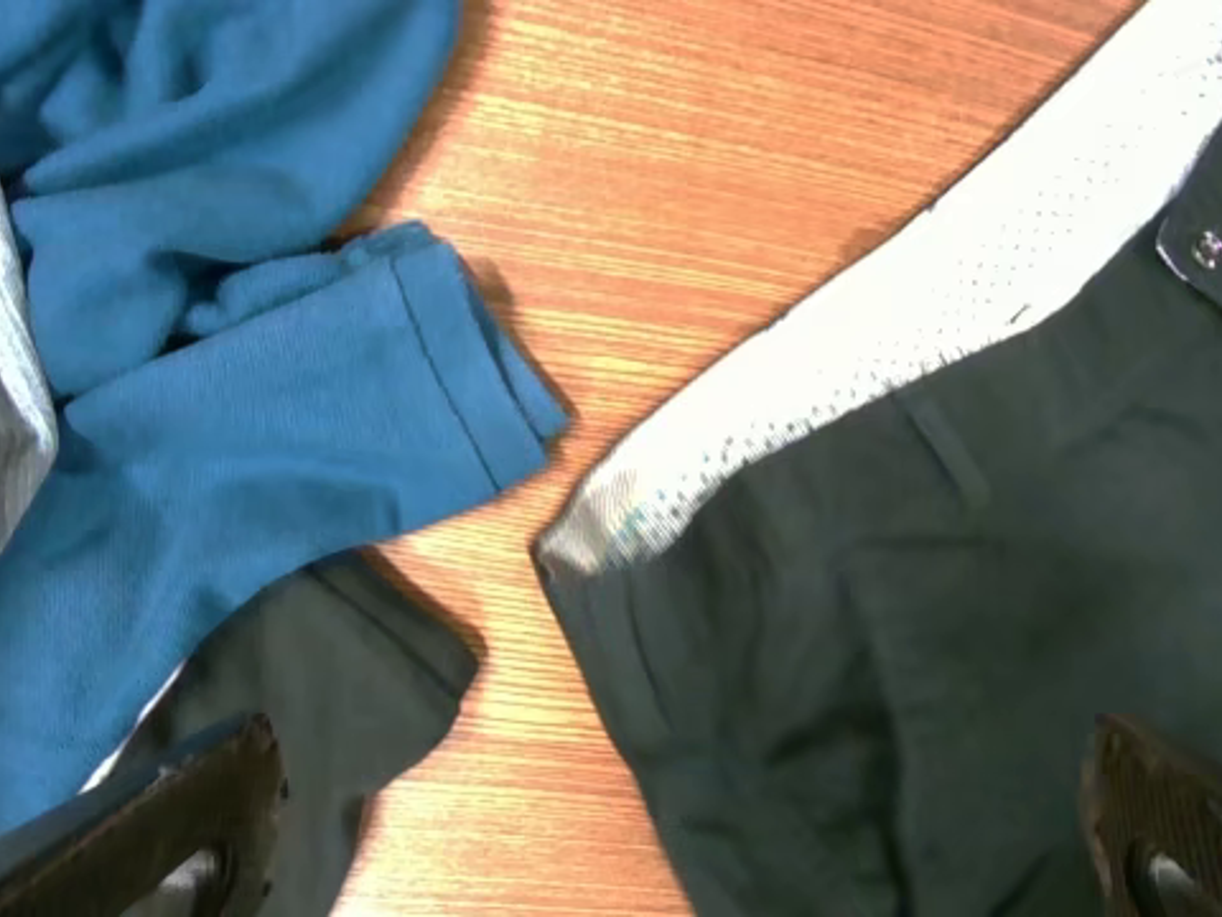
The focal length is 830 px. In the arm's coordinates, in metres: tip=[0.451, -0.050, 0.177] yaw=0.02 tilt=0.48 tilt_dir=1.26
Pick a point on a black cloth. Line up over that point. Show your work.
Black cloth: pixel (1154, 523)
Where the gripper would land: (593, 561)
Error right in the image ≈ 0.208 m
Error up in the image ≈ 0.012 m
Image right, in the arm's axes = (cos(yaw), sin(yaw)) = (cos(0.02), sin(0.02)) = (1.000, 0.020)
Image up, in the arm's axes = (-sin(yaw), cos(yaw)) = (-0.020, 1.000)
Move = error right × image right + error up × image up = 0.208 × (1.000, 0.020) + 0.012 × (-0.020, 1.000) = (0.208, 0.016) m
Target = tip + move = (0.451, -0.050) + (0.208, 0.016) = (0.659, -0.034) m
Distance to move = √(0.208² + 0.016²) = 0.209 m
Lined up to begin with (within 0.02 m)? 0.209 ≥ 0.02, so no
